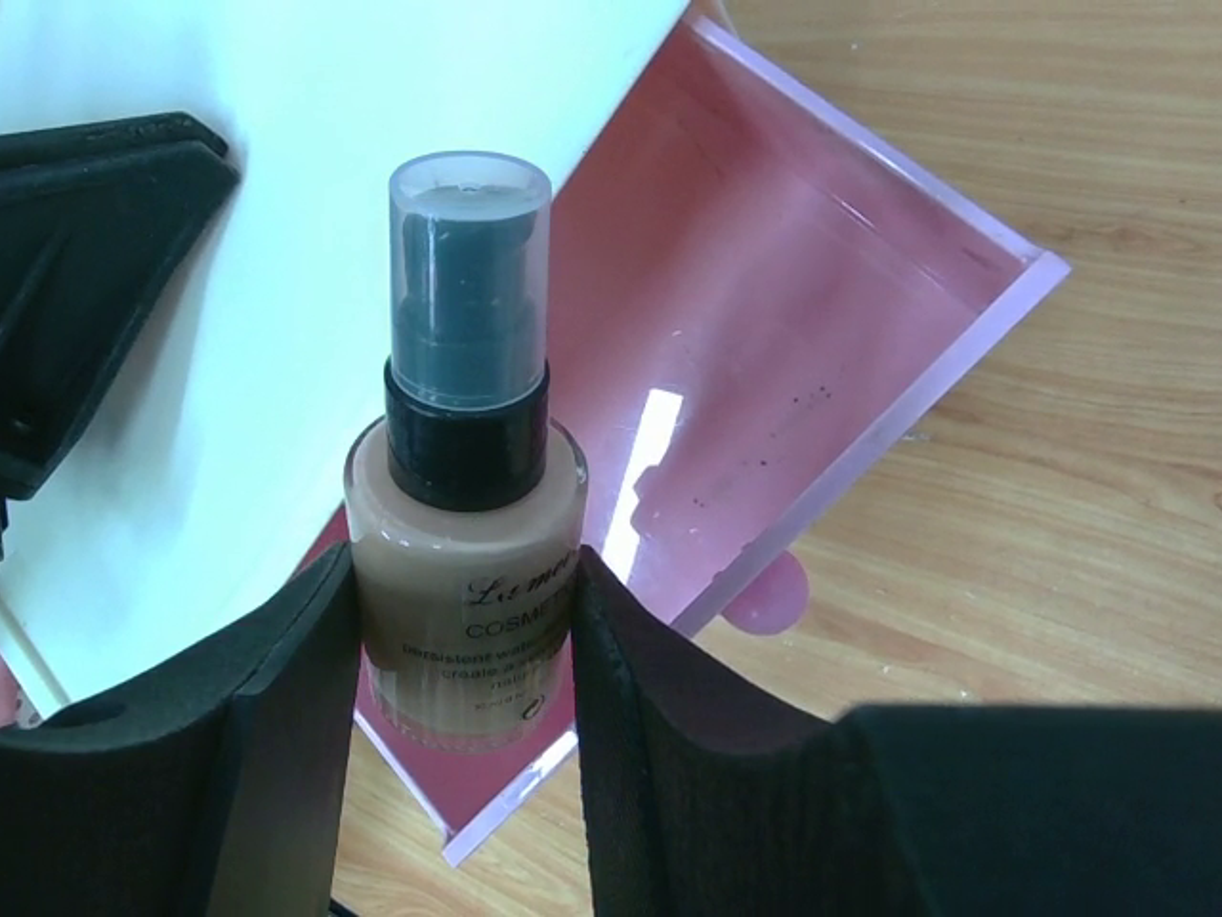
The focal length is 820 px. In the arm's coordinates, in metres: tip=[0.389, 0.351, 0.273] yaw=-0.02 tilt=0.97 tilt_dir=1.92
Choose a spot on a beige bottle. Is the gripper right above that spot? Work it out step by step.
Beige bottle: at (466, 472)
Going straight down, the gripper lands at: (744, 500)
Gap right in the image ≈ 0.021 m, after correcting for the viewing angle (in raw pixels, the point is left of the landing spot)
Gap up in the image ≈ 0.016 m
Image right, in the arm's axes = (cos(yaw), sin(yaw)) = (cos(-0.02), sin(-0.02)) = (1.000, -0.020)
Image up, in the arm's axes = (-sin(yaw), cos(yaw)) = (0.020, 1.000)
Move = gap right × image right + gap up × image up = 0.021 × (1.000, -0.020) + 0.016 × (0.020, 1.000) = (0.021, 0.016) m
New position = tip + move = (0.389, 0.351) + (0.021, 0.016) = (0.410, 0.367) m
Length of the move = √(0.021² + 0.016²) = 0.026 m
Lined up (within 0.02 m)? 0.026 ≥ 0.02, so no
